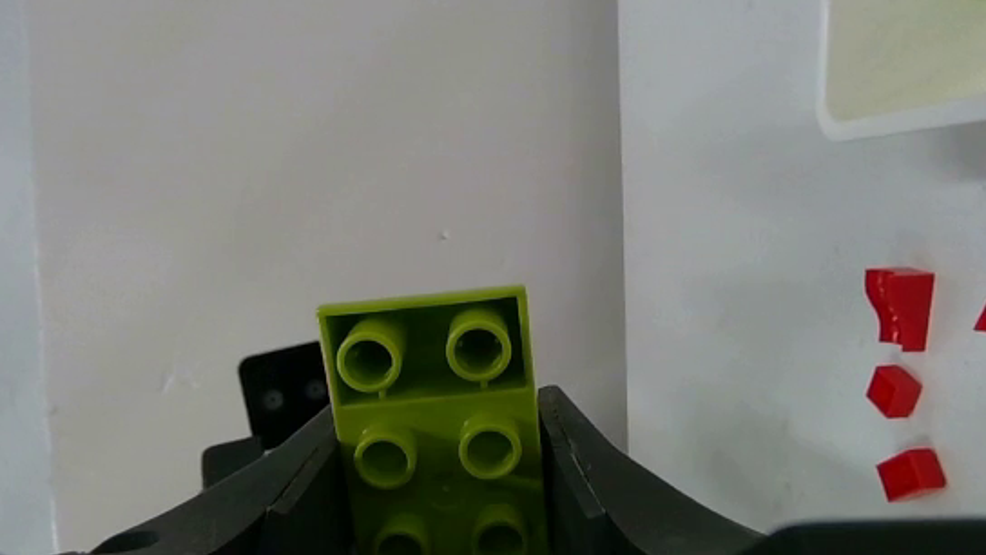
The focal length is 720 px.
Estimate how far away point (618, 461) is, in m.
0.100
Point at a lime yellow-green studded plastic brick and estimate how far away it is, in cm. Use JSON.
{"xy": [432, 378], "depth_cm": 11.9}
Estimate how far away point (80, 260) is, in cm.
66.0
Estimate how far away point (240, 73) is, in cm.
67.5
